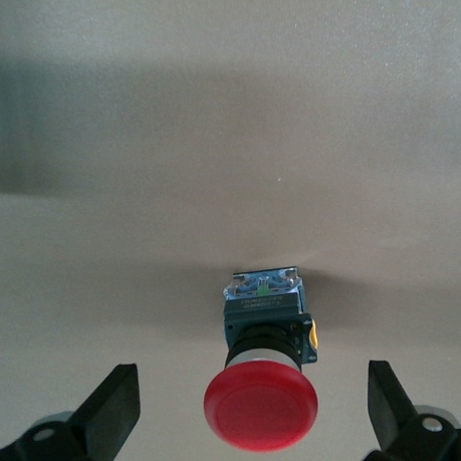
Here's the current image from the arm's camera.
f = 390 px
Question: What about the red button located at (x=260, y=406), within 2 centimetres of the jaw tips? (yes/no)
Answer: No.

